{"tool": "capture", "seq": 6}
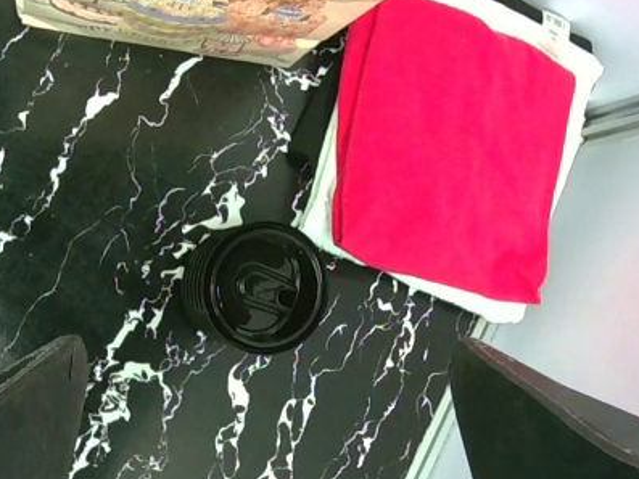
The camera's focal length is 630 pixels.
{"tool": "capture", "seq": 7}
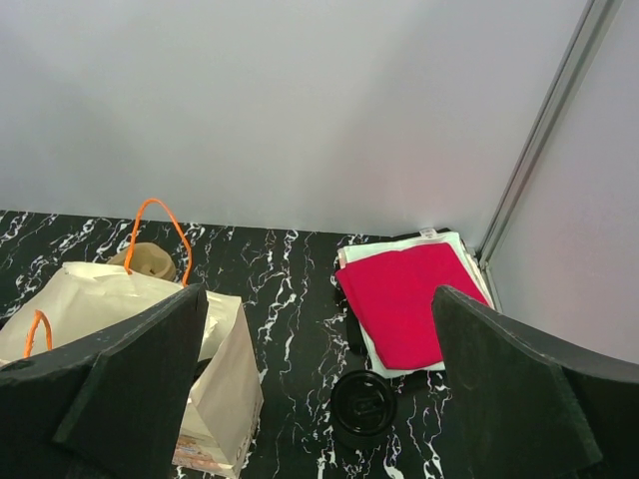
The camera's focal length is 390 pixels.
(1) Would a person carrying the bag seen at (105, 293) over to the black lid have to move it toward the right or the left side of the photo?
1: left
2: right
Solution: 2
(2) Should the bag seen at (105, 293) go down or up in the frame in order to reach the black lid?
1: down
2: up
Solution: 1
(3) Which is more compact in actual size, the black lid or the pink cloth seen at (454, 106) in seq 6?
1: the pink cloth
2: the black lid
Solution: 2
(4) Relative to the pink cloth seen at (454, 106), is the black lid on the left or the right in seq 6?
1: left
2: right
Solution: 1
